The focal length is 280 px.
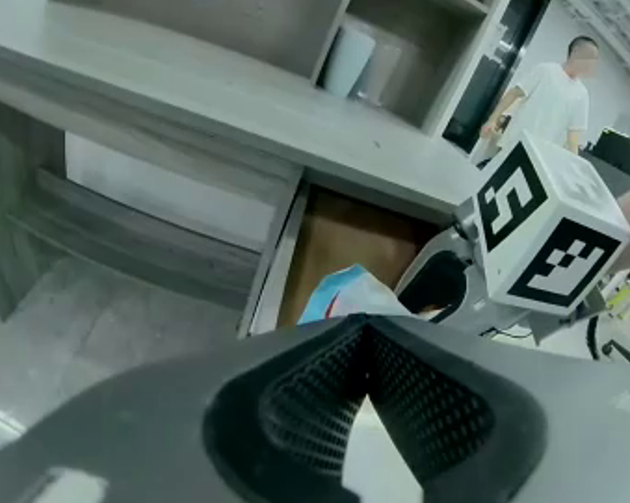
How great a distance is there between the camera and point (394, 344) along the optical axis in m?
0.092

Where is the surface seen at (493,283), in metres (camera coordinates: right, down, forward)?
(0.094, 0.021, 0.134)

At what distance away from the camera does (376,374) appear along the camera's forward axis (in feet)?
0.352

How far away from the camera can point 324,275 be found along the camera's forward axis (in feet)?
1.074

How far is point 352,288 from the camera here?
23.1cm

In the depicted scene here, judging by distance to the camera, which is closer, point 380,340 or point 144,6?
point 380,340

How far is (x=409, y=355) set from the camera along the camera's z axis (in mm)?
83

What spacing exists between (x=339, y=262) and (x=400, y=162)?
0.139 metres

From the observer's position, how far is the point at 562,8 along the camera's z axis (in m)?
1.796

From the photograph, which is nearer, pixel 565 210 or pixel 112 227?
pixel 565 210

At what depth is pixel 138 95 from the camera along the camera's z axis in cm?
18.3

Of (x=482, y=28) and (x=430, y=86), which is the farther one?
(x=430, y=86)

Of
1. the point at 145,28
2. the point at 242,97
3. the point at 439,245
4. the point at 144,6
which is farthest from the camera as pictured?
the point at 144,6

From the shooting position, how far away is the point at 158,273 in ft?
1.980

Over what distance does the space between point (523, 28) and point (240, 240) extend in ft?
13.544

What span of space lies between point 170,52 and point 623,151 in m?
2.852

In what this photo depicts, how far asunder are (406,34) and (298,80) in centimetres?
27.0

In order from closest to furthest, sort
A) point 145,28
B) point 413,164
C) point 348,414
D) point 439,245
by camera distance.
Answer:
1. point 348,414
2. point 439,245
3. point 413,164
4. point 145,28

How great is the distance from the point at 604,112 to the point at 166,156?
17.706ft

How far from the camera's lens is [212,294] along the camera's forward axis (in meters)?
0.621

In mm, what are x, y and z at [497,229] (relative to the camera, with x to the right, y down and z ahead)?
(103, -9, 140)

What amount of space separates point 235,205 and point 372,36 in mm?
484

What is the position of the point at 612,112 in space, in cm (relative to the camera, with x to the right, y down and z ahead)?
(458.6, -190.6, 248.9)
